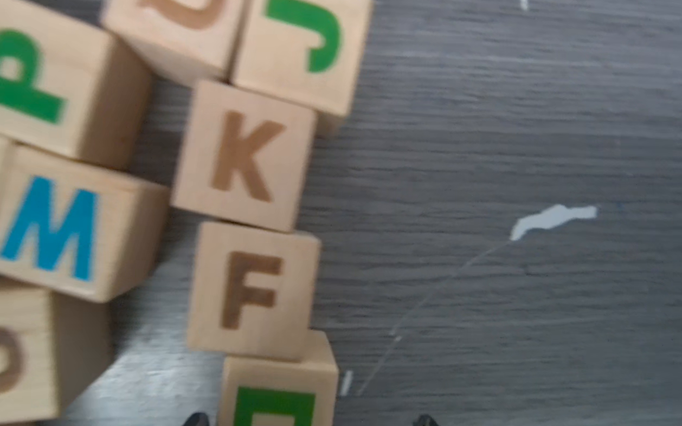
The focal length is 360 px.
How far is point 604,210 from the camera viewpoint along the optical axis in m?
0.130

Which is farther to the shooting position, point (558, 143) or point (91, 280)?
point (558, 143)

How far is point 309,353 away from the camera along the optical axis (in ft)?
0.302

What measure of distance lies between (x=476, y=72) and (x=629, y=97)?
5.6 cm

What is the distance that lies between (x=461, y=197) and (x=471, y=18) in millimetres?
54

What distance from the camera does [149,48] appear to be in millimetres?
86

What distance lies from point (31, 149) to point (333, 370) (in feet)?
0.274

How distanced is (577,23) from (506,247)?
0.074 m

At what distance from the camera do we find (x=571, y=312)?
0.129 m

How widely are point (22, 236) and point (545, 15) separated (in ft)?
0.527

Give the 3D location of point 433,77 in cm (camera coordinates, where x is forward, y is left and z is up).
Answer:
(12.0, -3.0, 4.1)

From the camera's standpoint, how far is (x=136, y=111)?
0.102 meters

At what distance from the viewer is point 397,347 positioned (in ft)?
0.397

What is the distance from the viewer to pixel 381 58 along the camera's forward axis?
11.8cm

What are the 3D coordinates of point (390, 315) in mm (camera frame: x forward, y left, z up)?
(120, -16, -32)

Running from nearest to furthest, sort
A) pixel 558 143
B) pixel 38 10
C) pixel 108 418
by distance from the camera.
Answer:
1. pixel 38 10
2. pixel 108 418
3. pixel 558 143

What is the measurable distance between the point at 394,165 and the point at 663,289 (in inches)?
4.18

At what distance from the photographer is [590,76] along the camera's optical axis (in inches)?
5.03

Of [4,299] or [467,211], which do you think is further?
[467,211]

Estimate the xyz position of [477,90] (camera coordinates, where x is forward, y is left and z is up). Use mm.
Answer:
(122, -45, 37)

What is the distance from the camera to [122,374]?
0.343ft

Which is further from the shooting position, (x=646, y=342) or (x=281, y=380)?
(x=646, y=342)

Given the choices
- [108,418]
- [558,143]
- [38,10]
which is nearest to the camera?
[38,10]
